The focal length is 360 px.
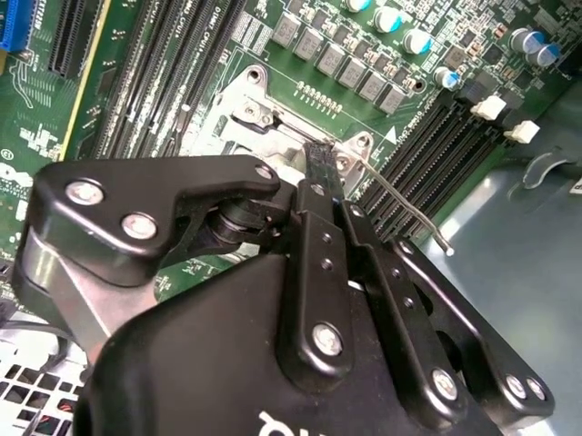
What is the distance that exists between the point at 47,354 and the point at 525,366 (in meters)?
0.288

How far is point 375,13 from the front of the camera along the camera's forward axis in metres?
0.136

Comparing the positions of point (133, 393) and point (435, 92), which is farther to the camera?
point (435, 92)

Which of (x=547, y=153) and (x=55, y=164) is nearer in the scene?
(x=55, y=164)

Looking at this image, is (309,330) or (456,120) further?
(456,120)

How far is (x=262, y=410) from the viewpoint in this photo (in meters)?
0.056

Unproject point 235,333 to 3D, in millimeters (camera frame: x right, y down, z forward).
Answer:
(-10, 21, 66)

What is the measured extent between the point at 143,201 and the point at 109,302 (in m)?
0.022

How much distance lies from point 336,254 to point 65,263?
61 mm

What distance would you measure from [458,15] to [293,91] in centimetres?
7.0

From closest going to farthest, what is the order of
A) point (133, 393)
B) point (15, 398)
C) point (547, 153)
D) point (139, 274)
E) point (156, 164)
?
point (133, 393) → point (139, 274) → point (156, 164) → point (547, 153) → point (15, 398)

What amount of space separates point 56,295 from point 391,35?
142 mm

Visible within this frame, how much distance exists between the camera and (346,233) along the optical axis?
0.119 m

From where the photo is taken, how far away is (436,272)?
0.121 metres

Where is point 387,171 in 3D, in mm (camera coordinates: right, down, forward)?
(47, -22, 171)

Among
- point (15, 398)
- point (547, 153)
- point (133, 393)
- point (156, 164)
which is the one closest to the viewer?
point (133, 393)

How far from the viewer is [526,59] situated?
0.487 ft

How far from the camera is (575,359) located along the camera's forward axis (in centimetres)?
11.3

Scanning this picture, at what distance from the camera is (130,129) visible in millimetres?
156

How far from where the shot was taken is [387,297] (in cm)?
8.9

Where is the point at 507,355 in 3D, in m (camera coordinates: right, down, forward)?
(0.060, 0.038, 0.097)

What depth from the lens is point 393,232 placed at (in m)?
0.188

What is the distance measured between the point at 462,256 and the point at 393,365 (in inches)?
4.58
